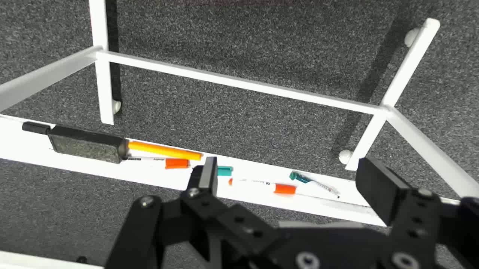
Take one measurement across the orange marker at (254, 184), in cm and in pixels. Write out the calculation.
True span ≈ 13.9 cm
Opposite edges: (228, 181), (295, 190)
Span in pixels = √((295 − 228)² + (190 − 181)²) = 68 px
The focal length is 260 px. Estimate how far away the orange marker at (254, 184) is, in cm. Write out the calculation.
Depth = focal length × true span / span in pixels = 260 × 13.9 / 68 = 53.1 cm
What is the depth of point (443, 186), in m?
1.507
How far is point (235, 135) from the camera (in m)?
1.403
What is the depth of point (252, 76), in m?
1.225
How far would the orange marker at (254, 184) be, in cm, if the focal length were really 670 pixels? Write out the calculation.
Depth = focal length × true span / span in pixels = 670 × 13.9 / 68 = 137.0 cm
